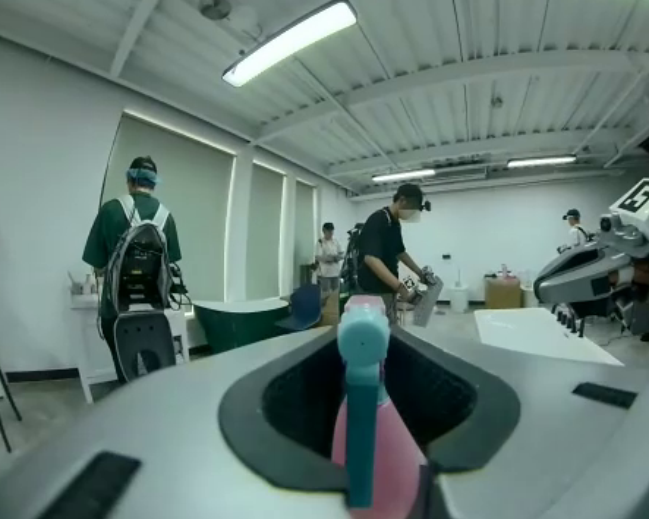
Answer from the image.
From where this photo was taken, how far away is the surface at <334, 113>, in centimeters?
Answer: ~214.0 centimeters
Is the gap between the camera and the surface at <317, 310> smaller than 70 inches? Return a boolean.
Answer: false
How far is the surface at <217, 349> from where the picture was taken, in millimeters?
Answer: ~2494 millimeters
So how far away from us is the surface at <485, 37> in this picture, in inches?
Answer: ~36.4 inches
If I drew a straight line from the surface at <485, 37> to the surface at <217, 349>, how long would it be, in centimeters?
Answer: ~409.0 centimeters
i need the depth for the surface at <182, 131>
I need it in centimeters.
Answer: ~230.0 centimeters
